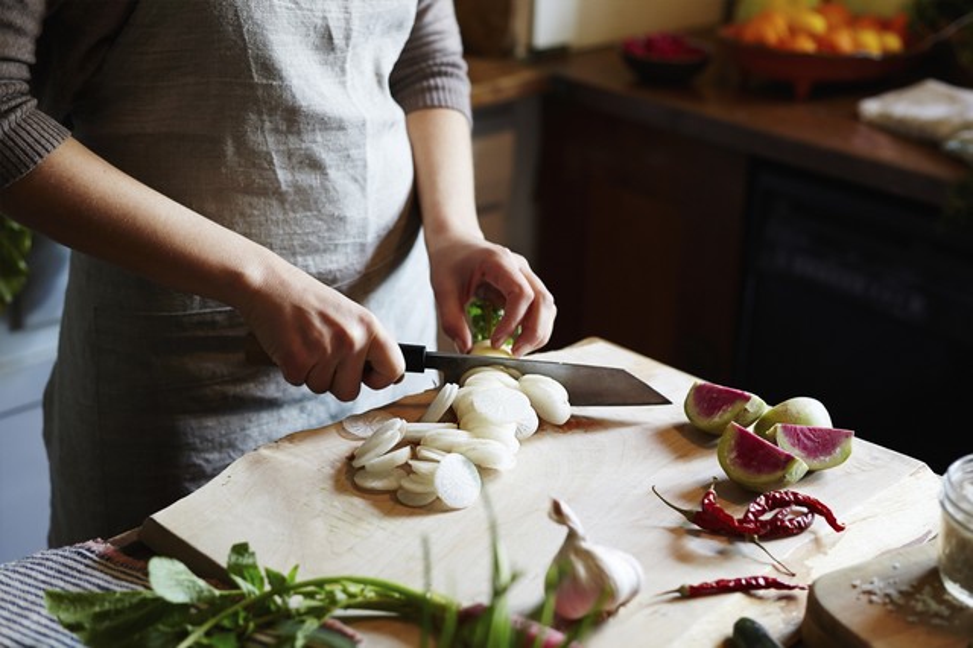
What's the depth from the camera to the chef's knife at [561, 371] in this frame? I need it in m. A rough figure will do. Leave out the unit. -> 1.4
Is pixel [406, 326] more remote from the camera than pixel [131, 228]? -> Yes.
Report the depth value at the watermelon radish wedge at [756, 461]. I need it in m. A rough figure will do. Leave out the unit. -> 1.3
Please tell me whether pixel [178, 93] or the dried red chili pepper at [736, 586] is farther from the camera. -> pixel [178, 93]
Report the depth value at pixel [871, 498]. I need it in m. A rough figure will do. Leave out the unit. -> 1.3
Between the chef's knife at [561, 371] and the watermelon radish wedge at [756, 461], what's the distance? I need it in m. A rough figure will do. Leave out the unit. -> 0.2
